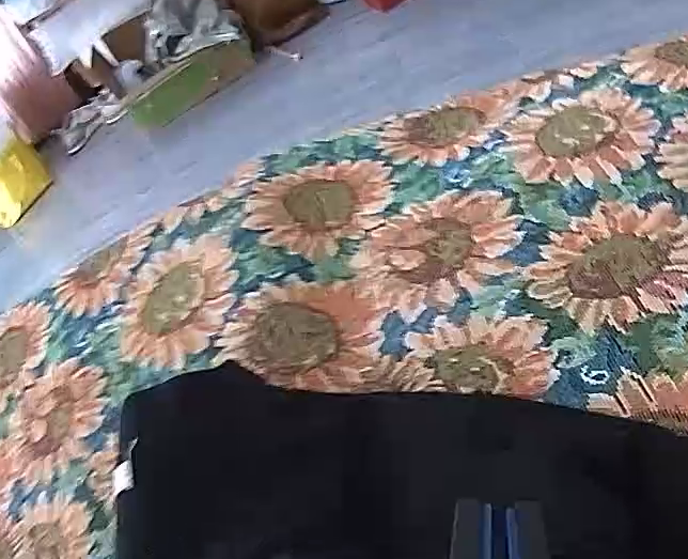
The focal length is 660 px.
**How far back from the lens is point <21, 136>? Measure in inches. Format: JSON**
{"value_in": 88.8}

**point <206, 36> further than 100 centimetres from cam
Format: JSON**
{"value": true}

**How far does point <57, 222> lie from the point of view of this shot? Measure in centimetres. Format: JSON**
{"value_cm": 196.7}

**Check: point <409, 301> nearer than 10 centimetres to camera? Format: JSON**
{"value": false}

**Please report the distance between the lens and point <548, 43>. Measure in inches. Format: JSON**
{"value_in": 58.7}

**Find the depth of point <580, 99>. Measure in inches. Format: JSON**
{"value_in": 13.0}

